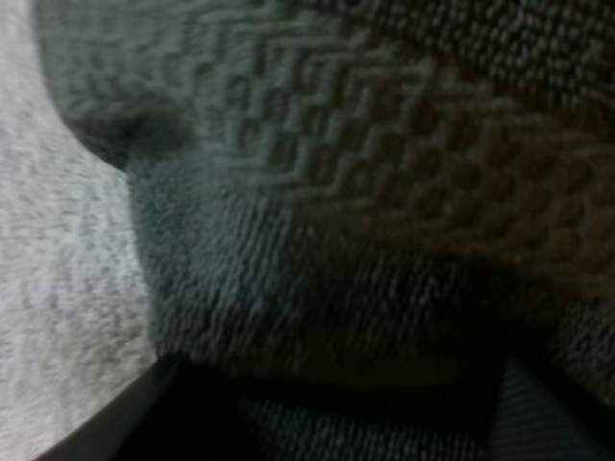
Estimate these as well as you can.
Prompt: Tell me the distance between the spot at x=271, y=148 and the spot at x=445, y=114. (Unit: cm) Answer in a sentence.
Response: Measured point to point, the spot at x=271, y=148 and the spot at x=445, y=114 are 3.5 cm apart.

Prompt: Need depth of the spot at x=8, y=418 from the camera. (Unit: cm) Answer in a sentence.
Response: The z-distance from the camera to the spot at x=8, y=418 is 13.3 cm.

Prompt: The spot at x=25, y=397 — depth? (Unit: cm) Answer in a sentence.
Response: The camera is separated from the spot at x=25, y=397 by 13.3 cm.

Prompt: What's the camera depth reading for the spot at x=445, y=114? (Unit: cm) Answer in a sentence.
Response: The distance between the lens and the spot at x=445, y=114 is 11.6 cm.

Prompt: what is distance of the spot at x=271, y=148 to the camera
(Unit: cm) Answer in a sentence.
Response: Relative to the camera, the spot at x=271, y=148 sits at a depth of 11.5 cm.

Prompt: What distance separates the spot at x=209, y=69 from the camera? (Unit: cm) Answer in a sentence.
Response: The spot at x=209, y=69 sits 11.7 cm from the camera.

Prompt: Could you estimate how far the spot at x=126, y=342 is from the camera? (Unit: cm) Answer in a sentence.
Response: The camera is separated from the spot at x=126, y=342 by 13.3 cm.

